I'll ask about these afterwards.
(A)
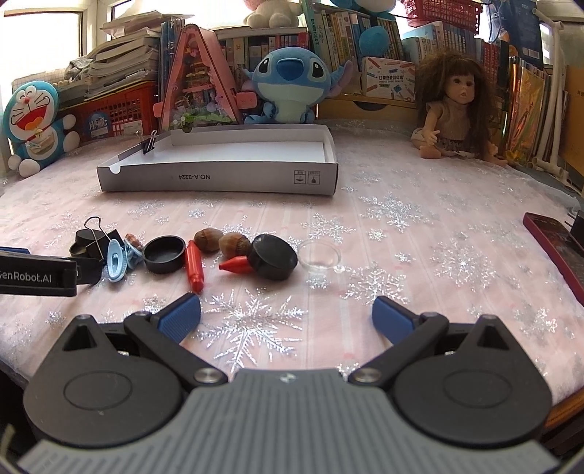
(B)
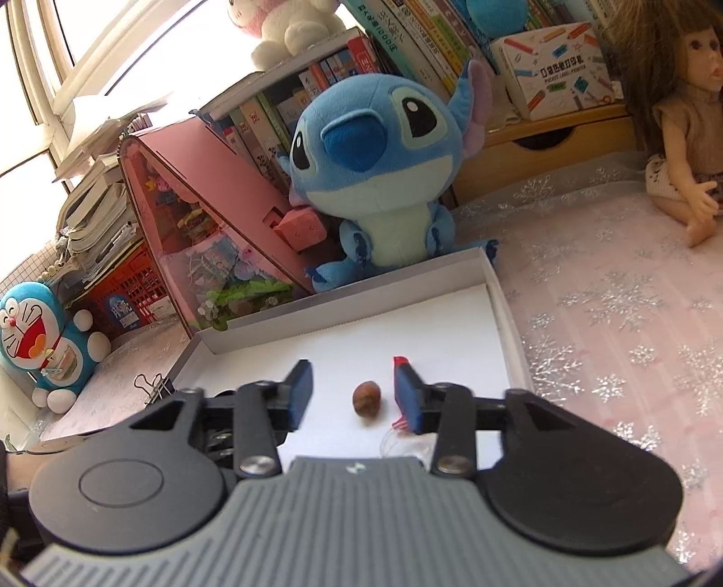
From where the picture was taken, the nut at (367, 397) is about 19.6 cm away.
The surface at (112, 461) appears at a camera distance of 4.7 cm.
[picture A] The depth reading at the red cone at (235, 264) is 17.5 cm.
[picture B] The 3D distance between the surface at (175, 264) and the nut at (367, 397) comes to 25.0 cm.
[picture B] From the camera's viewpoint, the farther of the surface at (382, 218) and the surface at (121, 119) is the surface at (121, 119).
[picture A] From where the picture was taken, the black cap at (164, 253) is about 19.0 cm away.
